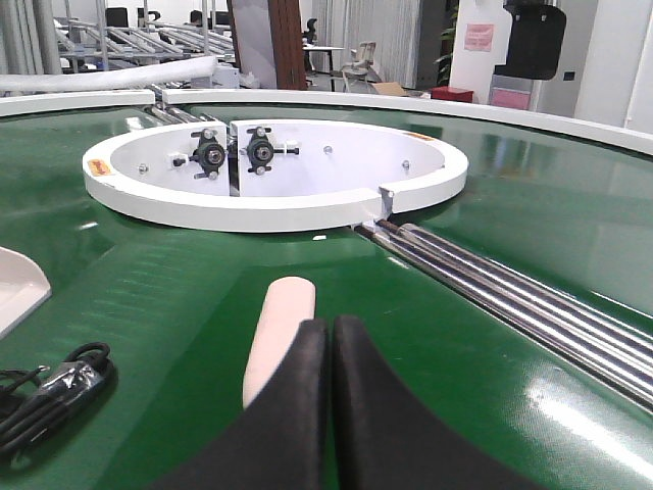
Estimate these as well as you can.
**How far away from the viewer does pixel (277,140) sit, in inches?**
44.7in

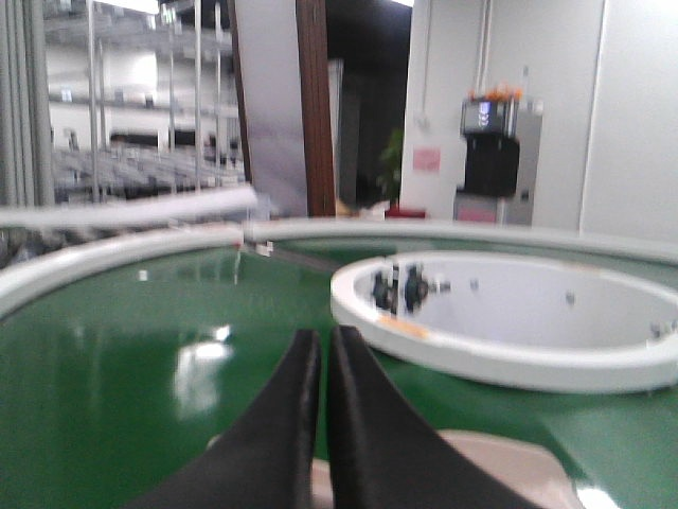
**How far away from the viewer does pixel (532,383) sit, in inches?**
24.0in

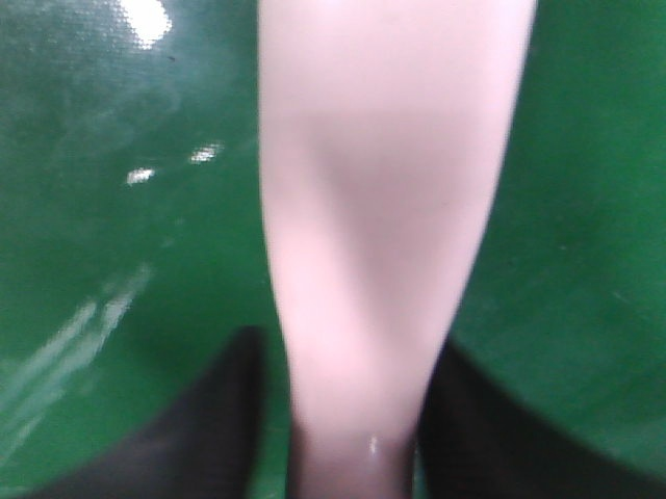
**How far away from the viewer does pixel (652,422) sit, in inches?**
7.3in

